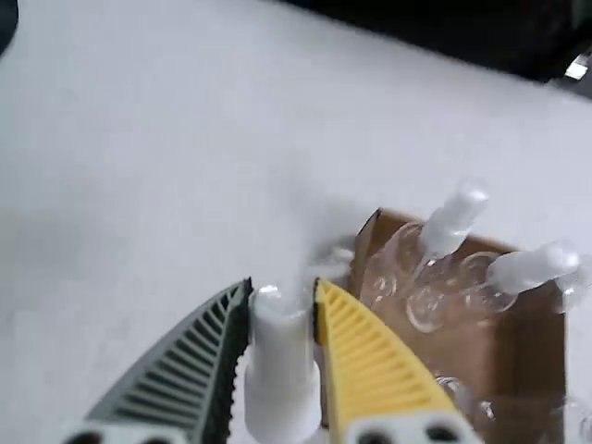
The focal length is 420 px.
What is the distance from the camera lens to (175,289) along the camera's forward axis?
1.039 ft

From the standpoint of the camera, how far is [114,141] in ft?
1.173

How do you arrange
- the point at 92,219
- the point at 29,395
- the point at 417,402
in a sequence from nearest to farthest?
the point at 417,402
the point at 29,395
the point at 92,219

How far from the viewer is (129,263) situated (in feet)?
1.046

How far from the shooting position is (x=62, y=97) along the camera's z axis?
0.366 m

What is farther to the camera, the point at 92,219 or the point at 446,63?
the point at 446,63

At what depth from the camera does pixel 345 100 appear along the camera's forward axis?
0.419m

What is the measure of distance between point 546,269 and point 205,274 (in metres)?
0.229

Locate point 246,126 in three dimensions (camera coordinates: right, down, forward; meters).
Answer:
(-0.046, -0.089, 0.386)

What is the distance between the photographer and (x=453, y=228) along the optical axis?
233 mm

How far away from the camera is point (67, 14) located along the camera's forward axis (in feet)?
1.317

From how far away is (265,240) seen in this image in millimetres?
345

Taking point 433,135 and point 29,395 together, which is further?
point 433,135

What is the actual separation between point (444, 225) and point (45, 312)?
0.274 m

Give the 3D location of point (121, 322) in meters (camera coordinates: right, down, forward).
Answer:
(-0.126, 0.071, 0.301)

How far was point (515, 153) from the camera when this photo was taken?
0.430m

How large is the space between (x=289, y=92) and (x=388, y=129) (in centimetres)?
10.4

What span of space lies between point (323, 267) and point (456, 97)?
248mm

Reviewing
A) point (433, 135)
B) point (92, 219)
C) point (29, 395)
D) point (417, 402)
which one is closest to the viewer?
point (417, 402)

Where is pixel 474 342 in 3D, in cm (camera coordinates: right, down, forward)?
(14.5, 9.8, 34.2)

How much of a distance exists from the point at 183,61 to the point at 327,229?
0.706 feet

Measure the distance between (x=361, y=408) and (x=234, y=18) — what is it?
0.438 m

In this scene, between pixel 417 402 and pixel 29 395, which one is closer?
pixel 417 402
